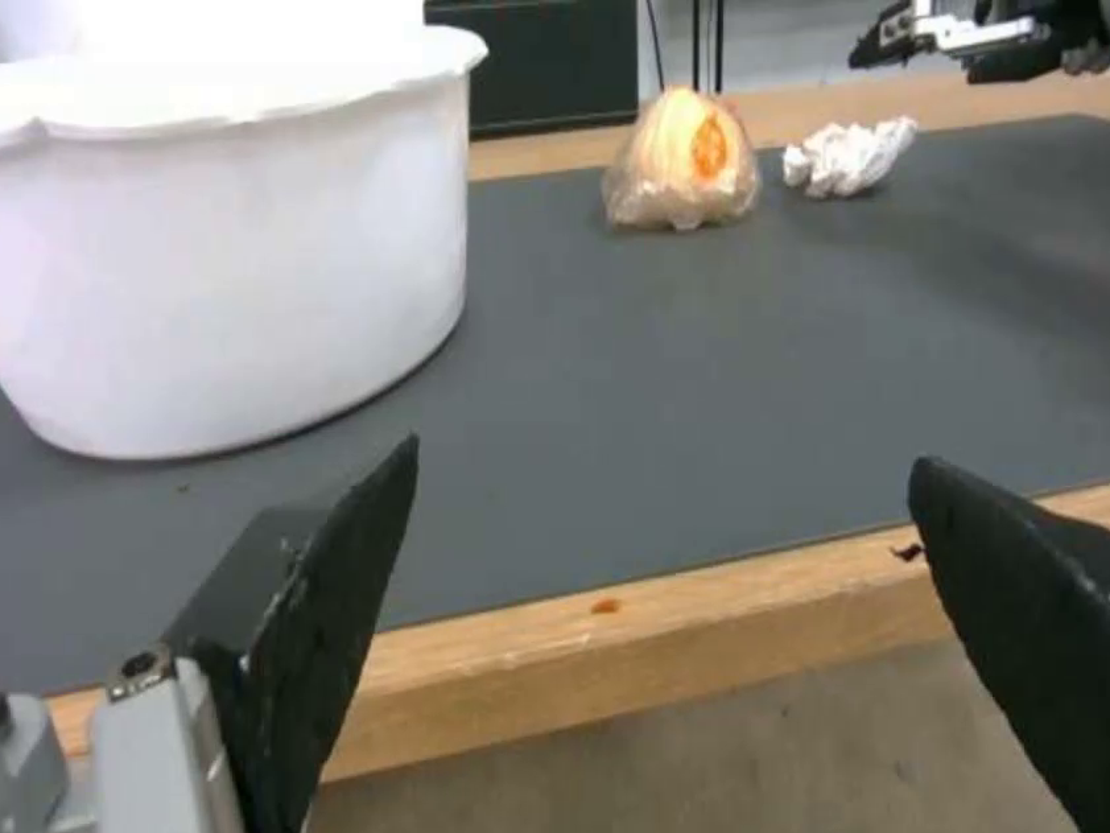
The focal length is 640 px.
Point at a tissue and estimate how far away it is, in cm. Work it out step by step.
Location: (844, 160)
Edges: (783, 166), (900, 153)
Apparent size = √((900 − 783)² + (166 − 153)²) = 118 px
Real size ≈ 7.5 cm
Depth = focal length × real size ÷ apparent size = 640 × 7.5 ÷ 118 = 40.7 cm
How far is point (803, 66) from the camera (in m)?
3.052
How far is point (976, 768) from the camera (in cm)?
101.2
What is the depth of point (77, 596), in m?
0.187
